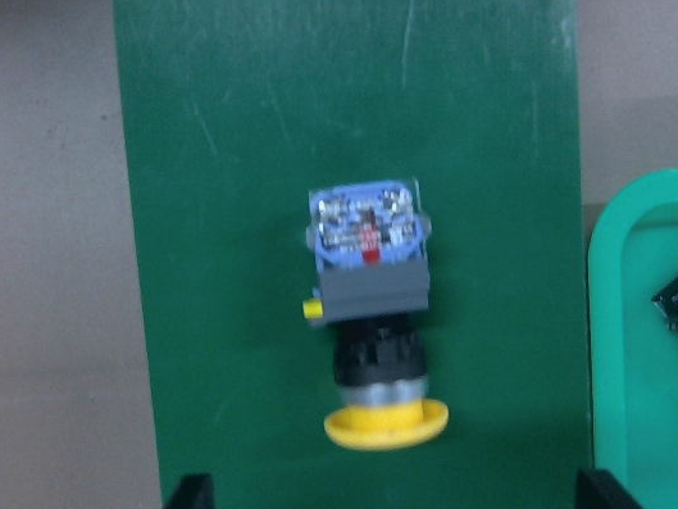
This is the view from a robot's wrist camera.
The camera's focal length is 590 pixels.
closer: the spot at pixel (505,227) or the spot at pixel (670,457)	the spot at pixel (505,227)
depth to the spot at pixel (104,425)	27 cm
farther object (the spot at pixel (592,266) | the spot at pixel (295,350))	the spot at pixel (592,266)
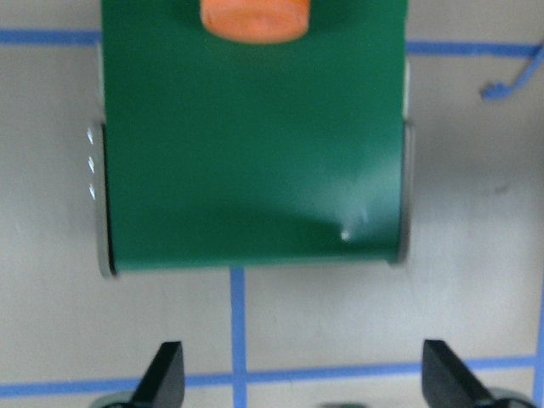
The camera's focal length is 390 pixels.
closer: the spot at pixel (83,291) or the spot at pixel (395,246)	the spot at pixel (395,246)
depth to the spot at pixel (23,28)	24 cm
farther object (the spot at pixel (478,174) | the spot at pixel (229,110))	the spot at pixel (478,174)
